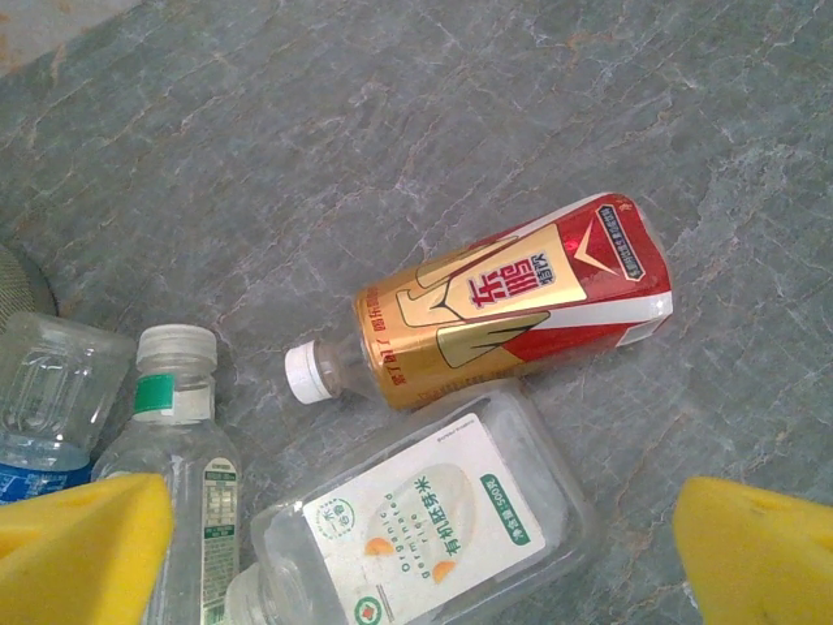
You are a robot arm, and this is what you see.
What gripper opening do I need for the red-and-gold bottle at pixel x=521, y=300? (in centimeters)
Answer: around 6.1cm
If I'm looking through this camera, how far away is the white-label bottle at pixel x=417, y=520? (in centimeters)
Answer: around 21.2cm
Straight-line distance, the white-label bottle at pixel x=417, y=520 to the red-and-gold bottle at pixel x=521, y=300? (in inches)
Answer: around 4.1in
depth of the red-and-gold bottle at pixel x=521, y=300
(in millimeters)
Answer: around 220mm
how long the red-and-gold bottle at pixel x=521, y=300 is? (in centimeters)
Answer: around 18.0cm
